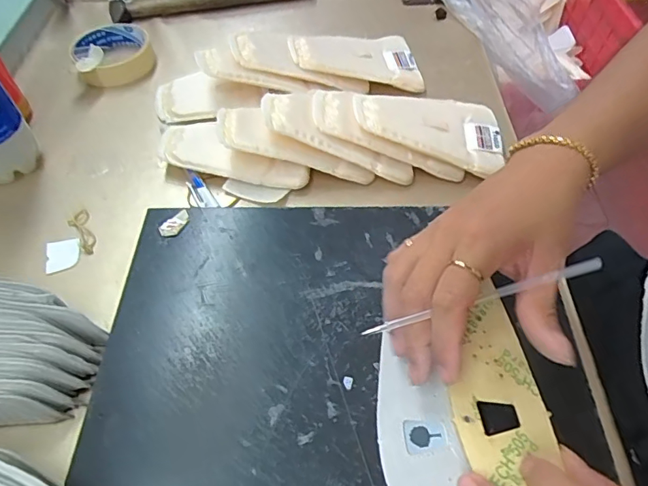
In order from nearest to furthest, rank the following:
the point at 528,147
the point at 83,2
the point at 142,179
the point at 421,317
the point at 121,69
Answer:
the point at 421,317 → the point at 528,147 → the point at 142,179 → the point at 121,69 → the point at 83,2

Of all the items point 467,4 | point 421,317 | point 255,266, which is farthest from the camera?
point 467,4

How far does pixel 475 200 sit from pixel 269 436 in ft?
0.589

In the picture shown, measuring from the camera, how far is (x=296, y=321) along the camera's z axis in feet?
1.050

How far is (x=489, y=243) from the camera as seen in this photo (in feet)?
0.796

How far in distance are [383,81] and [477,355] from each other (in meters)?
0.308

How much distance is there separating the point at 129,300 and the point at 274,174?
0.159 meters

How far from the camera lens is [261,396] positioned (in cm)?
29.1

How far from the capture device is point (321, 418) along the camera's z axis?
11.12 inches

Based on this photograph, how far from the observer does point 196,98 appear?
0.480m

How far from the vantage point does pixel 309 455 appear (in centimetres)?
27.1

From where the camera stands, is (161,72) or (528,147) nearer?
(528,147)

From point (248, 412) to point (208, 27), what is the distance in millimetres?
482

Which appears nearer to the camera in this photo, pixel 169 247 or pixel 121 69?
pixel 169 247

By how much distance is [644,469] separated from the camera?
29.3 cm

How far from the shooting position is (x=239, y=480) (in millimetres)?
263

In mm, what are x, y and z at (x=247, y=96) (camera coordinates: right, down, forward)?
(-79, -151, 495)

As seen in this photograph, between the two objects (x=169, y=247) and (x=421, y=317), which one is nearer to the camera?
(x=421, y=317)

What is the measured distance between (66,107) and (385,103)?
1.091 feet

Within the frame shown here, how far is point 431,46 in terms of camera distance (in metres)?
0.540

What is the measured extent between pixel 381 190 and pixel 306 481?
0.246m

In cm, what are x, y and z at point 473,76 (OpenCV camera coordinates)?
(15.9, -17.8, 51.1)

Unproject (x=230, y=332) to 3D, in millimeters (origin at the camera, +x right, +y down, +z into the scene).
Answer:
(-62, 59, 315)
